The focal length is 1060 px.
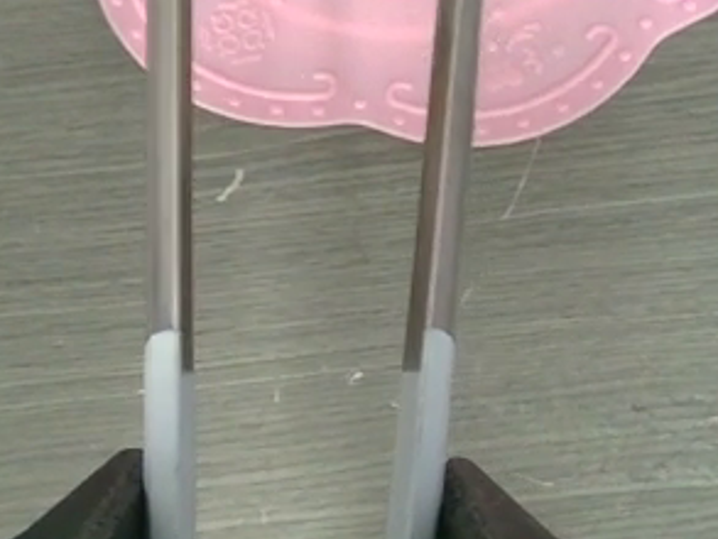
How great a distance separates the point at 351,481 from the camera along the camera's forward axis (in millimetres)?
336

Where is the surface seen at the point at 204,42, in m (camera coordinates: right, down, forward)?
(-0.047, -0.069, 0.327)

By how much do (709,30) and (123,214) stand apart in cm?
19.4

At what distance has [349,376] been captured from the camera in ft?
1.108

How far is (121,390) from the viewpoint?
1.106 ft

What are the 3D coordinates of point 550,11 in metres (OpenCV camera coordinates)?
(0.058, -0.079, 0.334)

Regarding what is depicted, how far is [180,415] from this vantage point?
136mm

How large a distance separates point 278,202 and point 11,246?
8.7 cm

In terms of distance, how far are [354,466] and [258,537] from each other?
0.126ft

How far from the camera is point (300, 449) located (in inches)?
13.25

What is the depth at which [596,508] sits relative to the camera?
0.336m

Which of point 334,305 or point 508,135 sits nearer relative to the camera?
point 508,135

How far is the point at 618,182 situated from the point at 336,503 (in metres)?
0.135

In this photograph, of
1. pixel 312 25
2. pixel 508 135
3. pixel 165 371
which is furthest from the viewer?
pixel 312 25

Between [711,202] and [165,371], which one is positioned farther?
[711,202]

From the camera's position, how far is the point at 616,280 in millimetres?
340

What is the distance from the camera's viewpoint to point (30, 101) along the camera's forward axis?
341 mm
